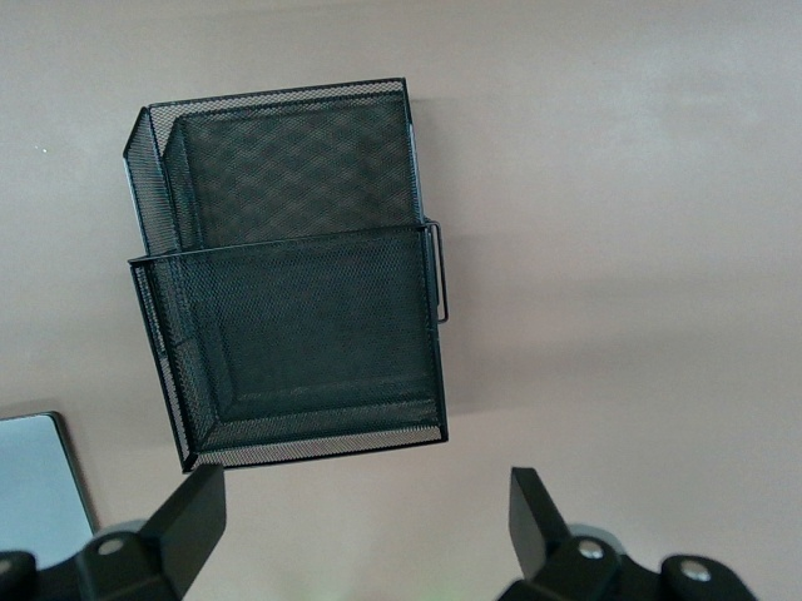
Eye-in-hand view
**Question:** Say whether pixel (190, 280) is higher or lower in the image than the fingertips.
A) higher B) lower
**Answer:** A)

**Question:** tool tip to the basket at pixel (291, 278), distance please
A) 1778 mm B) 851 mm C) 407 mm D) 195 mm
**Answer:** C)

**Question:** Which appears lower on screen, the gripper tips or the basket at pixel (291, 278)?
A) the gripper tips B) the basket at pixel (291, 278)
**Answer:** A)

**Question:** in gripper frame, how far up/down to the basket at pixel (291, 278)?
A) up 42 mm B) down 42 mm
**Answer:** A)

